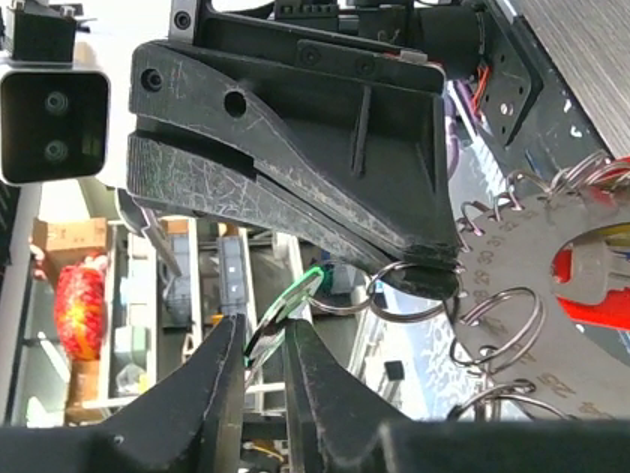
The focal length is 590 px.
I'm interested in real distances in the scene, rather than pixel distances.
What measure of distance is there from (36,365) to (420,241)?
4229 millimetres

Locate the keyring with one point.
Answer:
(522, 247)

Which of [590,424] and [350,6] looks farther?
[350,6]

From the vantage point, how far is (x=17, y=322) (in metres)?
3.787

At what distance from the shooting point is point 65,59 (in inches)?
8.28

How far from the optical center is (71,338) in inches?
149.07

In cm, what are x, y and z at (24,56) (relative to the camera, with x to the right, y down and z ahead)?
(-10.1, -6.3, 19.9)

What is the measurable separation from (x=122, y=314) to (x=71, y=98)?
13.280 feet

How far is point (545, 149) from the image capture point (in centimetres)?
45.2

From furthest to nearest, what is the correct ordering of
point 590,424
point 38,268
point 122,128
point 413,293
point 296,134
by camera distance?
point 38,268, point 122,128, point 296,134, point 413,293, point 590,424

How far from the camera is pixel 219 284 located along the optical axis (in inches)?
168.34

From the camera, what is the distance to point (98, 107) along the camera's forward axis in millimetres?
219

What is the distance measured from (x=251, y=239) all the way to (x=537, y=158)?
14.239 ft

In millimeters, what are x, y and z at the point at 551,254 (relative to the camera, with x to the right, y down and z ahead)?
(67, 5, 171)

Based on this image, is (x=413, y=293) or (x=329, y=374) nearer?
(x=329, y=374)

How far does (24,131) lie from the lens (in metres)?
0.202

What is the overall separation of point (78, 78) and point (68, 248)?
420.6 cm

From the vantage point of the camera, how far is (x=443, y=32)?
0.497m
